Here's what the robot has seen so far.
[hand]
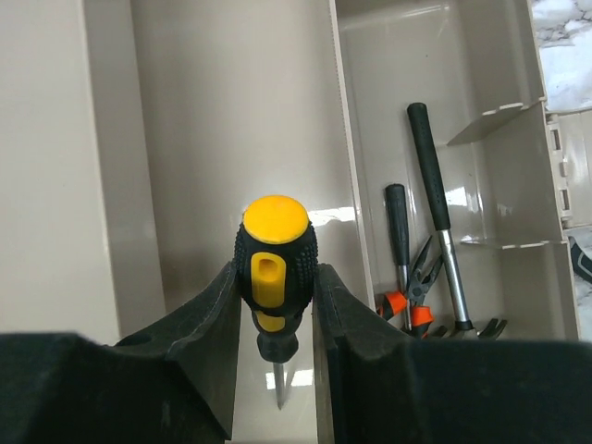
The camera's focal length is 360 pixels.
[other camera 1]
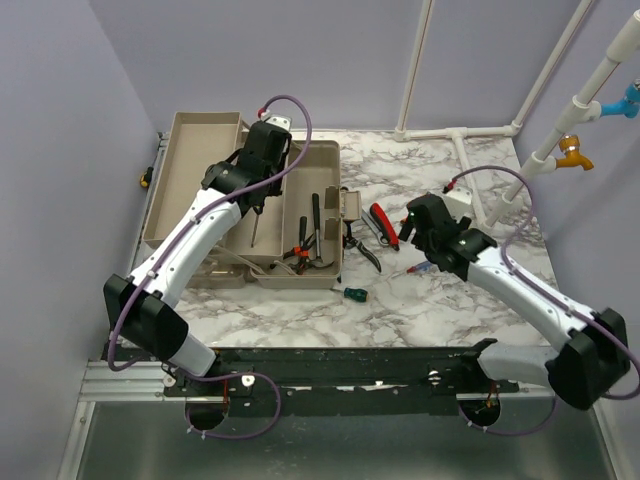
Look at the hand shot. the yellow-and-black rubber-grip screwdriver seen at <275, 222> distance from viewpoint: 0.113 metres.
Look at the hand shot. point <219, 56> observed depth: 0.270 metres.
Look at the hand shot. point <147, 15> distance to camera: 0.270 metres.
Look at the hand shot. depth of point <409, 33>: 0.370 metres.
